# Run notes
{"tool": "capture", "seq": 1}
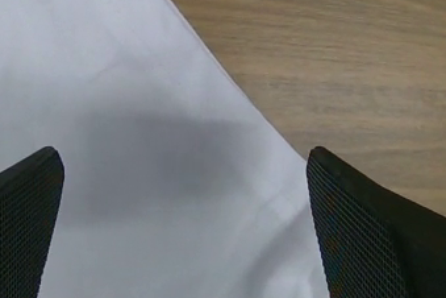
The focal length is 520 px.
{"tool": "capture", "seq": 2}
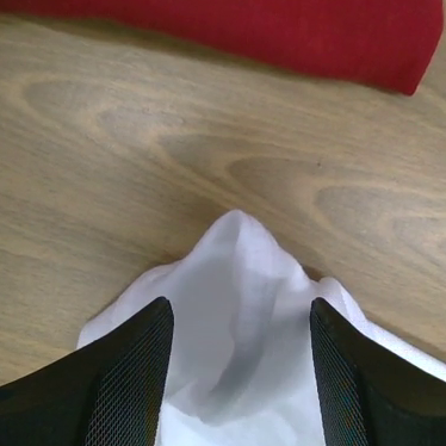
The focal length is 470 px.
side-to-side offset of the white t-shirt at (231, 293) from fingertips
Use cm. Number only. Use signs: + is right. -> -0.3
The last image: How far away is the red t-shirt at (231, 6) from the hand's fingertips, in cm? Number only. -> 9.5
